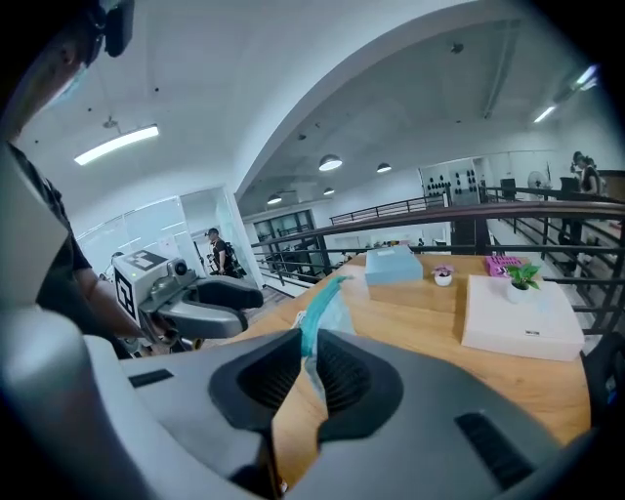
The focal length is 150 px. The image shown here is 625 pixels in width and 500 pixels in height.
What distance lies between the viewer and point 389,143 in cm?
421.6

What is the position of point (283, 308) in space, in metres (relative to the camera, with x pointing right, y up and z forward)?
(-0.132, -0.237, 0.643)

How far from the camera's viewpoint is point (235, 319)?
0.409ft

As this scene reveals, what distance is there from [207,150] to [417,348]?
12.161 ft

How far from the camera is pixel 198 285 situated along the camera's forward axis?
17.0cm

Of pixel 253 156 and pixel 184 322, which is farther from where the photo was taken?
pixel 253 156

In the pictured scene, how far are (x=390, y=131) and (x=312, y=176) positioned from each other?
3441 mm

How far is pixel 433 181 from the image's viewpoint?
4.846m

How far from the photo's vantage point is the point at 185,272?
0.168 m

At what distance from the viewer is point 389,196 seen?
551.1 cm

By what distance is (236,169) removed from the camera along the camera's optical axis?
228.6 centimetres

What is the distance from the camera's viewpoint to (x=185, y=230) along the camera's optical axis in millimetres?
2113

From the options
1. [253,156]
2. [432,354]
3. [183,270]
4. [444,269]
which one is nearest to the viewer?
[183,270]

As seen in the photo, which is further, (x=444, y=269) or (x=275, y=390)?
(x=444, y=269)

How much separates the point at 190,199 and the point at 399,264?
11.700ft

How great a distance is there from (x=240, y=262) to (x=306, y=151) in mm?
3808

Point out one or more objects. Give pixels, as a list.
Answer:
- fabric [322,311]

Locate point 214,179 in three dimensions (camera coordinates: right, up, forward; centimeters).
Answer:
(-189.9, 148.6, 235.5)
